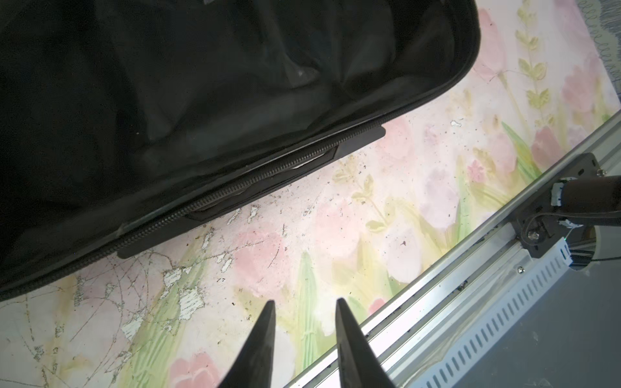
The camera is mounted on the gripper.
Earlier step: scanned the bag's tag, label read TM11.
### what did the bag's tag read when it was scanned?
TM11

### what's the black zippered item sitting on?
a floral-patterned surface

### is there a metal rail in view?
Yes, a silver metal rail runs across the lower right.

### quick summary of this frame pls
An open black fabric case with a zip lies on a worn flower-print surface, with two dark gripper fingers at the bottom and a silver metal rail at lower right.

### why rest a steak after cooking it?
Resting lets the juices settle so less runs out when you cut it.

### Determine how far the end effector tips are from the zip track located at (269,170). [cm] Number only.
8.0

